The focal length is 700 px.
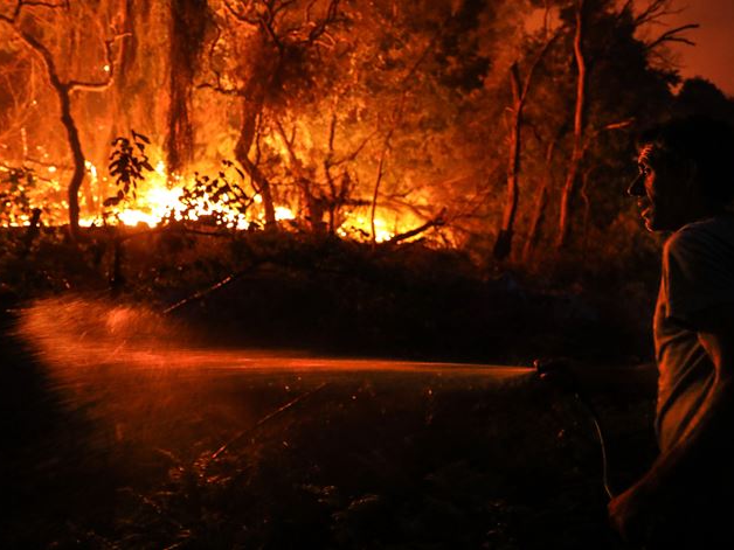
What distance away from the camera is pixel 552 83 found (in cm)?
1677

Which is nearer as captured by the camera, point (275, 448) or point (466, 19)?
point (275, 448)

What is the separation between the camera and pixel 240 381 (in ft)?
23.2

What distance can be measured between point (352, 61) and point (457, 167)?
3984mm

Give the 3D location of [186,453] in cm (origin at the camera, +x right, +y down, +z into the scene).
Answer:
(-147, 146, 573)

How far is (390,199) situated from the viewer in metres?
18.2

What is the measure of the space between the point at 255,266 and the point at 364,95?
305 inches

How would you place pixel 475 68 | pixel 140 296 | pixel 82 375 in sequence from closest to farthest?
pixel 82 375, pixel 140 296, pixel 475 68

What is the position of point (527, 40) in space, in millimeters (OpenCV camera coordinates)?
(4018, -5873, 17375)

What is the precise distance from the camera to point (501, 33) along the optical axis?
57.0 feet

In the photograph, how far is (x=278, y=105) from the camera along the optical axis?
16154 millimetres

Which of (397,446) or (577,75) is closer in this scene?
(397,446)

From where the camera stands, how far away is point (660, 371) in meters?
2.24

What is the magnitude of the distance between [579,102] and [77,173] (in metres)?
10.2

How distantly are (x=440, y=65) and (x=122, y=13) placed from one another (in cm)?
721

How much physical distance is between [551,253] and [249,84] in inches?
312

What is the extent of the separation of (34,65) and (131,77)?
3.88 meters

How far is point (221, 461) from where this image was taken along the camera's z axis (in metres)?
5.46

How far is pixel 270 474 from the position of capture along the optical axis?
5.20 meters

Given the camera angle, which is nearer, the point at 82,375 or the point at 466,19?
the point at 82,375

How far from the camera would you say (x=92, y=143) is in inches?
736

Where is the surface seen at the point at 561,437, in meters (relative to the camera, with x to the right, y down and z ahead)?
(1.65, 1.38, 5.89)

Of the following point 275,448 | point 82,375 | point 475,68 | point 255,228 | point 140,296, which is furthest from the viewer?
point 475,68
